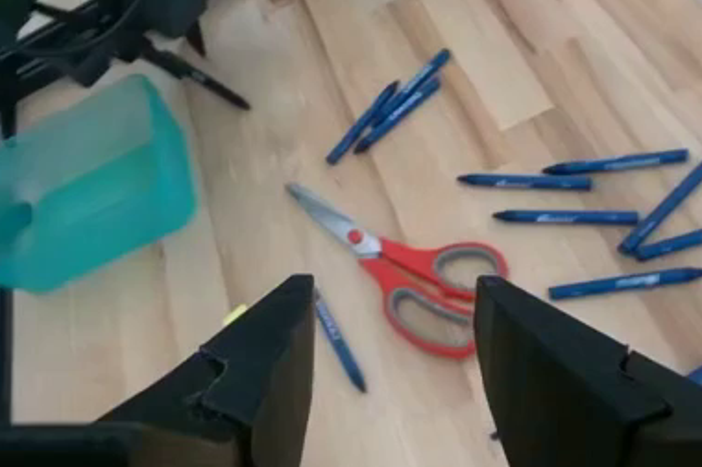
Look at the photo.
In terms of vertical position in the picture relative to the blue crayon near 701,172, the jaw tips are further down.
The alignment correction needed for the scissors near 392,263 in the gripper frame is 0.9 in right and 5.1 in down.
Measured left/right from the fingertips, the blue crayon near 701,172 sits 8.2 in right.
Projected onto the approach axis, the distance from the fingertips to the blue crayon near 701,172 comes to 9.9 in.
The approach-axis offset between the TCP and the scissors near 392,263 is 10.5 in.
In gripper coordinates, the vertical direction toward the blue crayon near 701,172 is down.
